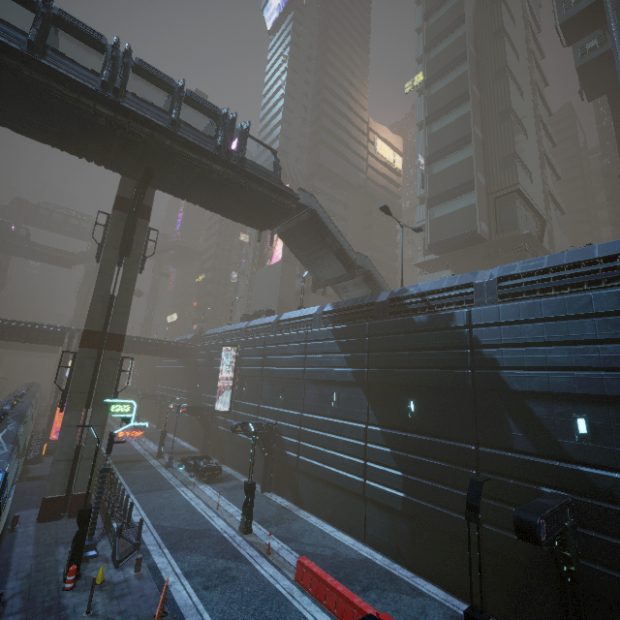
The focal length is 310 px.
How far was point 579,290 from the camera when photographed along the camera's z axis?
11.8 m

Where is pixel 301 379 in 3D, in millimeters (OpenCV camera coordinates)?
(-610, 5129, 22953)

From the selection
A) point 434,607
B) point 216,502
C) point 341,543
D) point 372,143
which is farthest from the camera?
point 372,143

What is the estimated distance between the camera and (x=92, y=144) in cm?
1742

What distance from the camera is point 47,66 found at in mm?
13883

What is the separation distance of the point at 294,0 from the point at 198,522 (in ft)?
279

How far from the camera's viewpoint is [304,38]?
202ft

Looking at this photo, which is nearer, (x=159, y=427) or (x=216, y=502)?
(x=216, y=502)

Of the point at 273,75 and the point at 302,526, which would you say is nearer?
the point at 302,526

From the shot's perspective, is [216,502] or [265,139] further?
[265,139]

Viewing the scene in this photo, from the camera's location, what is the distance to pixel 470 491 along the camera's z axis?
895 centimetres

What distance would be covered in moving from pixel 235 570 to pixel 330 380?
1073 cm

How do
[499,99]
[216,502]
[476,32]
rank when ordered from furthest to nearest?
[476,32] → [499,99] → [216,502]

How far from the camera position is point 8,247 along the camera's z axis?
5788 cm

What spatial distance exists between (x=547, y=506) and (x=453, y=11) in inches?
2218

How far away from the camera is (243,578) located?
12.8 metres

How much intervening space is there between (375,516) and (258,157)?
6087 cm

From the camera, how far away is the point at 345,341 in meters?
20.2

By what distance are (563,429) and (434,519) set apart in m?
6.67

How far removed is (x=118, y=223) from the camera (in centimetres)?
2023

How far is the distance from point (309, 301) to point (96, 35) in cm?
3626

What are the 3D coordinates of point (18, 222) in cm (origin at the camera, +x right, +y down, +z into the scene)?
(-6691, -2015, 7125)

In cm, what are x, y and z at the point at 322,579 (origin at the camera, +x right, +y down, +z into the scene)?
(47, 1038, 1193)
